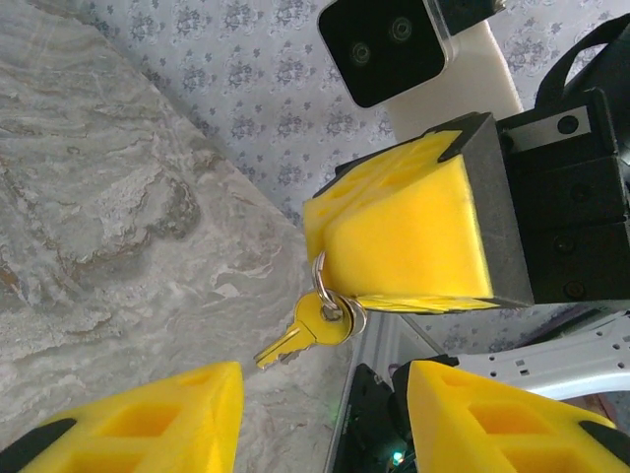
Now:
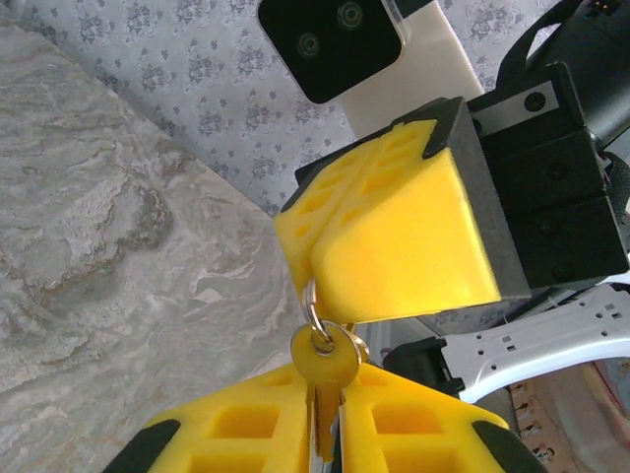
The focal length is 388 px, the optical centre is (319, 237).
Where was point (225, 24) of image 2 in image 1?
[270, 34]
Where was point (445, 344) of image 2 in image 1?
[457, 363]
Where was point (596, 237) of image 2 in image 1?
moved
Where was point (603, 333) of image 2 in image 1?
[620, 365]
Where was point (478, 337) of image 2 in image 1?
[492, 358]
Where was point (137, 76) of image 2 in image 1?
[179, 75]
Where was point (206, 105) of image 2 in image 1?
[241, 110]
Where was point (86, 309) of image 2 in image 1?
[111, 287]
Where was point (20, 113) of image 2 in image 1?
[70, 97]
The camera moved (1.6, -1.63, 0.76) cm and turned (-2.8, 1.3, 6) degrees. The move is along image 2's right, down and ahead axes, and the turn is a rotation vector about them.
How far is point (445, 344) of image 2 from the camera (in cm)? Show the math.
Same point in image 1: (457, 363)
Lens distortion: small
Without the rotation = (457, 363) rotated by (2.8, -1.3, -6) degrees = (457, 327)
Parallax in y = 327 − 344 = -17 px
Pixels from centre = 327 − 237 = 90 px
Depth = (focal length × move down − pixels from centre × move ahead) ÷ parallax = (388 × (-1.63) − 90 × 0.76) ÷ (-17) = (-632.44 − 68.4) ÷ (-17) = -700.84 ÷ (-17) = 41.2 cm
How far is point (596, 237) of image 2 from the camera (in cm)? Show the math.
Same point in image 1: it moved, so can't triangulate
Depth by eye ≈ 11.3 cm
